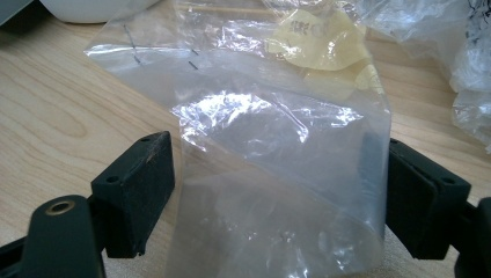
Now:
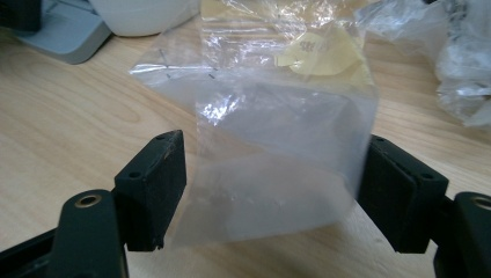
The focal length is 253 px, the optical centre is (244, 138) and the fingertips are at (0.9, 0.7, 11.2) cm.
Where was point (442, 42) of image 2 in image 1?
[459, 44]
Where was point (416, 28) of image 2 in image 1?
[431, 27]
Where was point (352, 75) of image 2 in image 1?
[357, 76]
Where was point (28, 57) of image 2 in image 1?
out of view
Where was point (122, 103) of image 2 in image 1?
[64, 111]
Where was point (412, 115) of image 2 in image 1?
[421, 131]
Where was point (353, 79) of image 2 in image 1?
[359, 81]
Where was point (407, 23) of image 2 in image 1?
[421, 21]
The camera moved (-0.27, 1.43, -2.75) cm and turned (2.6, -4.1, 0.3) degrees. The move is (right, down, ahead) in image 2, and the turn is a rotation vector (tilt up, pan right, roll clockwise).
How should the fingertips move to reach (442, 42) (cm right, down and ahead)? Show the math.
In image 1: (459, 44)
Lens distortion: small
With the camera's turn undone = (459, 44) rotated by (-2.6, 4.1, -0.3) degrees = (488, 50)
Parallax in x = 488 - 442 = 46 px
Pixels from centre = 488 - 244 = 244 px
Depth = (focal length · move right - pixels from centre · move ahead) / parallax = (253 · (-0.27) - 244 · (-2.75)) / 46 = (-68.31 - (-671)) / 46 = 602.69 / 46 = 13.1 cm
Right of the camera ≈ 10.4 cm
Down from the camera ≈ -5.1 cm
From the fingertips = (right, down, depth) - fingertips = (10.4, -5.1, 13.1) - (0.9, 0.7, 11.2) = (9.5, -5.8, 1.9) cm
Between the fingers? no
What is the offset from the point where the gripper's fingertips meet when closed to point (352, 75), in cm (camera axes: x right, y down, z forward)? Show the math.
In image 1: (357, 76)
Lens distortion: small
With the camera's turn undone = (357, 76) rotated by (-2.6, 4.1, -0.3) degrees = (378, 85)
Parallax in x = 378 - 352 = 26 px
Pixels from centre = 378 - 244 = 134 px
Depth = (focal length · move right - pixels from centre · move ahead) / parallax = (253 · (-0.27) - 134 · (-2.75)) / 26 = (-68.31 - (-368.5)) / 26 = 300.19 / 26 = 11.5 cm
Right of the camera = (x - centre x) · depth / focal length = (352 - 244) · 11.5 / 253 = 4.9 cm
Down from the camera = (y - centre y) · depth / focal length = (75 - 138) · 11.5 / 253 = -2.9 cm
From the fingertips = (right, down, depth) - fingertips = (4.9, -2.9, 11.5) - (0.9, 0.7, 11.2) = (4.0, -3.6, 0.3) cm
Between the fingers? no
